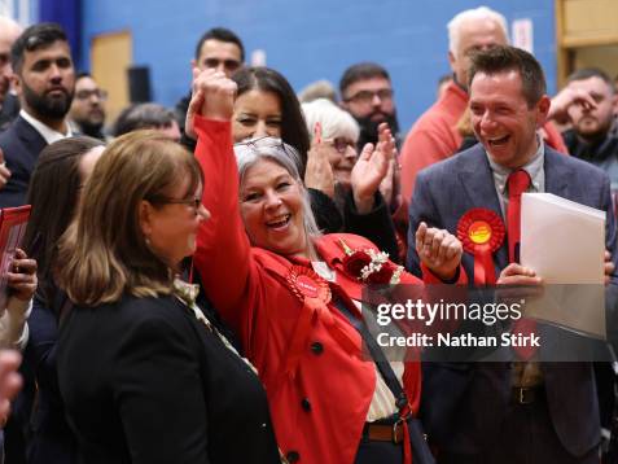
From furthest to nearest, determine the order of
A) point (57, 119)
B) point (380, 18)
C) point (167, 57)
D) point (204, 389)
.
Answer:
point (167, 57), point (380, 18), point (57, 119), point (204, 389)

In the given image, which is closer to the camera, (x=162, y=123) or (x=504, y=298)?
(x=504, y=298)

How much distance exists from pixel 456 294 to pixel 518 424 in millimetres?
428

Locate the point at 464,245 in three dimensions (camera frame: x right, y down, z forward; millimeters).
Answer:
(438, 38, 2981)

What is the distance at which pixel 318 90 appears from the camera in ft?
20.2

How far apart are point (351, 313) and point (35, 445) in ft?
2.81

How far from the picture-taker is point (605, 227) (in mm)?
3025

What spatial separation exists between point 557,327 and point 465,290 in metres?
0.28

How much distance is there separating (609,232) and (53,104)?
7.80 ft

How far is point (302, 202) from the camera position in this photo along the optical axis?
8.75 ft

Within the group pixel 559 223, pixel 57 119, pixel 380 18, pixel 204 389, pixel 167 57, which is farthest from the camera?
pixel 167 57

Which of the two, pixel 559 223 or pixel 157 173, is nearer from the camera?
pixel 157 173

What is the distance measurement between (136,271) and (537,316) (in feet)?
4.08

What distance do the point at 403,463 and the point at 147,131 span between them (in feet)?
3.28

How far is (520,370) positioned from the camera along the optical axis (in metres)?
2.96

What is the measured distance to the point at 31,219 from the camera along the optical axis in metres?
2.76

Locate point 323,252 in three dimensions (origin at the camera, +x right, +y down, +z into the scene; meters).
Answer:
(0.04, 0.05, 2.71)

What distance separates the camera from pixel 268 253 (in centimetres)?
258

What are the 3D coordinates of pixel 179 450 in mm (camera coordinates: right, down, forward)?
(-240, 405, 1950)

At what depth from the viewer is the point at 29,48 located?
456 centimetres

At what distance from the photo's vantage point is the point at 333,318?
8.28ft

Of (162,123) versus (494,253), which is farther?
(162,123)

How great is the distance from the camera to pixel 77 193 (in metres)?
2.75
